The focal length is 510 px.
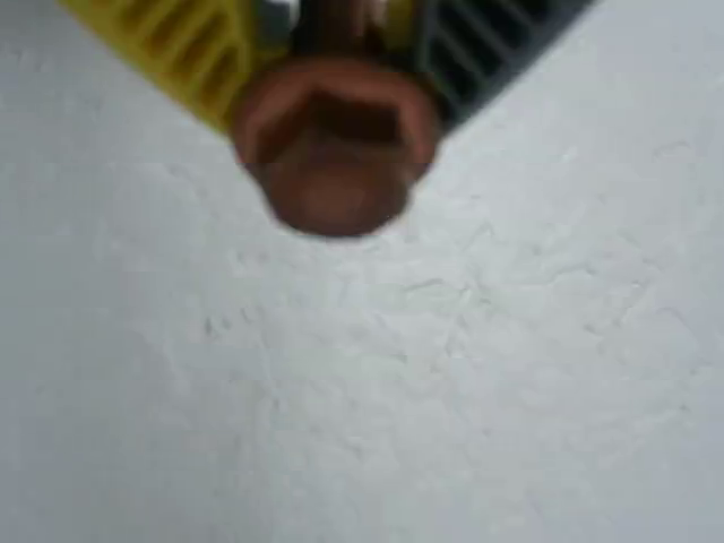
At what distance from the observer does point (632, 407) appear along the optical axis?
257 mm

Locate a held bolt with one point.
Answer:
(334, 171)

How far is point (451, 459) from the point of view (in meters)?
0.27
